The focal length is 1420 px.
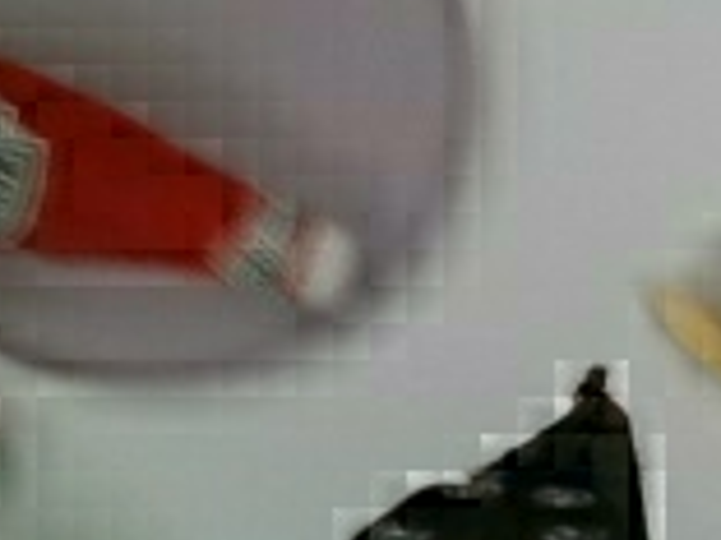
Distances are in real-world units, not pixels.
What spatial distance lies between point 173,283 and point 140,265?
0.128ft

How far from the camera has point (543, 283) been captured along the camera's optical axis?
0.587 meters

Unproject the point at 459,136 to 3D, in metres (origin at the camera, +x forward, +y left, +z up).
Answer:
(0.594, -0.041, 0.056)

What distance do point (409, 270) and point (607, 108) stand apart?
0.351ft

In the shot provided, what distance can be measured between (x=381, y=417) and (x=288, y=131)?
12.5 cm

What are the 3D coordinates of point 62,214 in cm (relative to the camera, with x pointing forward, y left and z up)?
(55.4, 11.0, 2.1)

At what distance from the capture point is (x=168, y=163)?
559 mm

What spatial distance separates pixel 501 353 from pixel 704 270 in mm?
91

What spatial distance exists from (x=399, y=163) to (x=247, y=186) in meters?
0.066

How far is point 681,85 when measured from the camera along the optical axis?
577 millimetres

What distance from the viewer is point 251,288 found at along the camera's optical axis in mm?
599

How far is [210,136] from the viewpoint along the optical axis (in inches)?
23.56

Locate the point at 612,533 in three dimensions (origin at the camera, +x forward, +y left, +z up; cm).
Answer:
(12.3, -2.2, -2.3)

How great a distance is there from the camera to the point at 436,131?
1.951ft

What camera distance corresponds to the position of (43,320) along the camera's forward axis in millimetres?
616

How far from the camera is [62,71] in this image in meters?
0.599

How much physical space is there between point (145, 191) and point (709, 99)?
0.749 ft

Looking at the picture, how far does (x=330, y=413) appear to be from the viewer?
0.601 metres
